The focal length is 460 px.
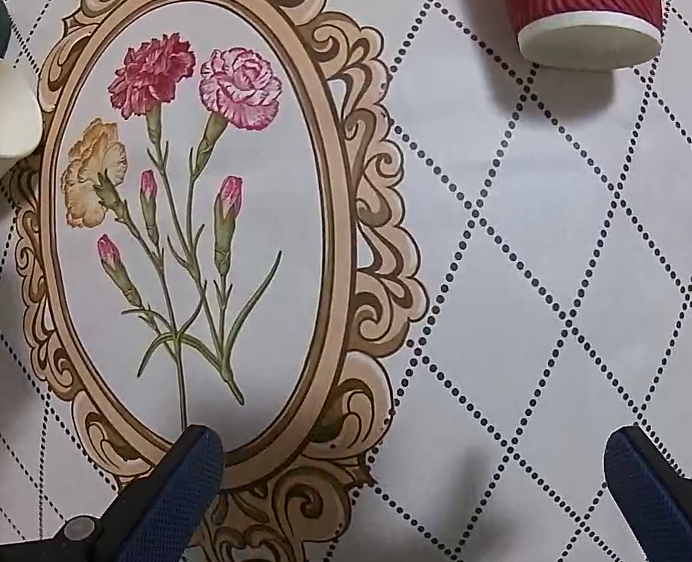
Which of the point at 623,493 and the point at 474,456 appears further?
the point at 474,456

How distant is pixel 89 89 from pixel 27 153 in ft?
0.153

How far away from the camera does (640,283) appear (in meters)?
0.181

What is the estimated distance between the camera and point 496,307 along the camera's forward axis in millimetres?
188

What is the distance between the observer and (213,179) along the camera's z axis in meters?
0.198

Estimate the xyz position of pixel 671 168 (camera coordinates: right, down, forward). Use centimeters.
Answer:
(15.4, -5.7, 17.7)

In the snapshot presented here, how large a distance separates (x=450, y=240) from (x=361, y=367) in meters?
0.066

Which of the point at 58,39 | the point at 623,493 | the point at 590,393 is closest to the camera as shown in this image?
the point at 623,493

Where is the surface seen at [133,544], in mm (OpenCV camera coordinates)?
(-40, 47, 67)

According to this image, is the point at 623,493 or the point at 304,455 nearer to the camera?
the point at 623,493

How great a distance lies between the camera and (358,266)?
0.193 metres

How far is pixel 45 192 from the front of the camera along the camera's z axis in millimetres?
208

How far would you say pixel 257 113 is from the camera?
0.636ft

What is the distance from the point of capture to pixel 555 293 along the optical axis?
0.608 ft

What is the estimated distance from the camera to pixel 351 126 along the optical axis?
0.192 m

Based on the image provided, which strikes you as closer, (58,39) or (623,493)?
(623,493)

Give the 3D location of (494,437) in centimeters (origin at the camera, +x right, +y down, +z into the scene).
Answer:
(6.5, 7.0, 19.0)

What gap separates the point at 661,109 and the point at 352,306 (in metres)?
0.179

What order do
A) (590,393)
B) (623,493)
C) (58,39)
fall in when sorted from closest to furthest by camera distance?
(623,493), (590,393), (58,39)

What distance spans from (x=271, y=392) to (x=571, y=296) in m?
0.139

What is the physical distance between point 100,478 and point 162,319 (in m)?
0.102

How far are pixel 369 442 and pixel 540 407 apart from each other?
79 millimetres

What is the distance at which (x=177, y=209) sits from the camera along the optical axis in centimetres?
20.0
